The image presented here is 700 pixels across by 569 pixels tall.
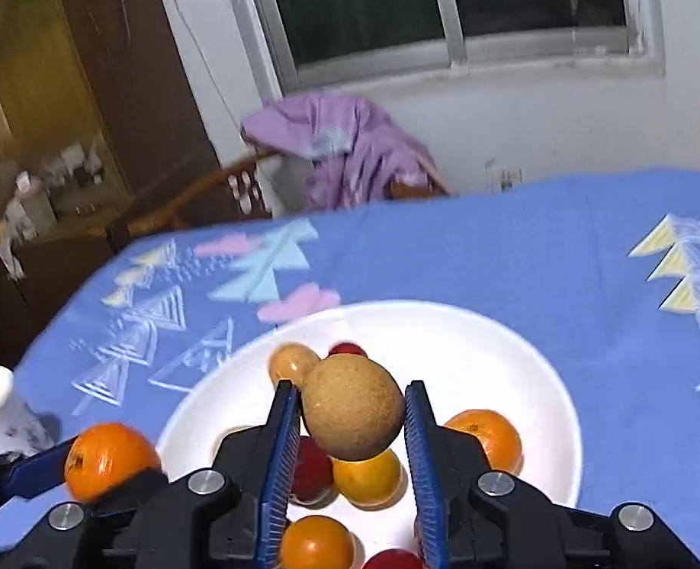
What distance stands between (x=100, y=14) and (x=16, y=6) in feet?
1.039

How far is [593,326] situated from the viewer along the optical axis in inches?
12.54

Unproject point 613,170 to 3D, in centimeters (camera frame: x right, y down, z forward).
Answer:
(74.4, -31.9, 115.2)

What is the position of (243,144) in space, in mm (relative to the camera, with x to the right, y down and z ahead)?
(-341, -447, 1435)

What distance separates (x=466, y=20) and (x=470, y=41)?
0.062 metres

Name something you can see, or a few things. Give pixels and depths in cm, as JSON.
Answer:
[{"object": "round brown fruit", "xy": [352, 406], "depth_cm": 11.5}]

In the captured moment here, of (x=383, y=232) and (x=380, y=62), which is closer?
(x=383, y=232)

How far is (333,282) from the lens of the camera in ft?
1.464

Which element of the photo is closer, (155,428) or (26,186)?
(155,428)

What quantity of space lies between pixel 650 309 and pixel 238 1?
4.405 ft

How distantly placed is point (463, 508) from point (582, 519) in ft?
0.076

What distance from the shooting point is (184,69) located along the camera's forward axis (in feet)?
4.255

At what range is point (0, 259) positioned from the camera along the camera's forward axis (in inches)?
47.05

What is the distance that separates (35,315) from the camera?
1298mm

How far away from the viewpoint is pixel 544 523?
6.5 centimetres

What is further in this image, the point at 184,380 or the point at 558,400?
the point at 184,380

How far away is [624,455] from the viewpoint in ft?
0.758

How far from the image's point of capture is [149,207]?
3.784 ft
